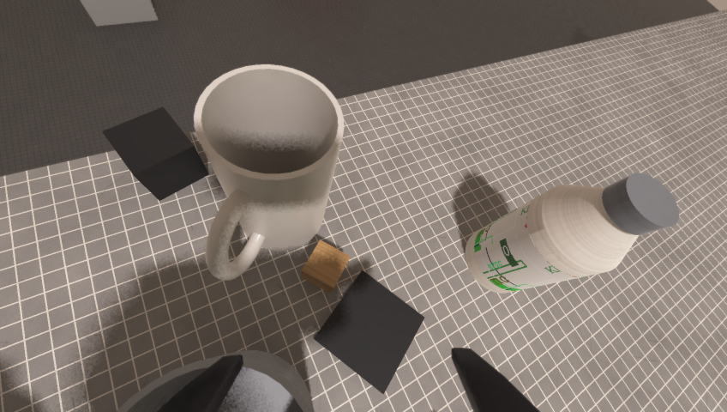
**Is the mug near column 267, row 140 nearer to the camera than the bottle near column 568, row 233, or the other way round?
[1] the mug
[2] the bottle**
2

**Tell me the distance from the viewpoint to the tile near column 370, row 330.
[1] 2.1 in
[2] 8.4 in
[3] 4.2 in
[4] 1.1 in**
2

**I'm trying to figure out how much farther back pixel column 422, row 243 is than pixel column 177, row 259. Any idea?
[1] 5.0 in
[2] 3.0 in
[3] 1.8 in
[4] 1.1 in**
3

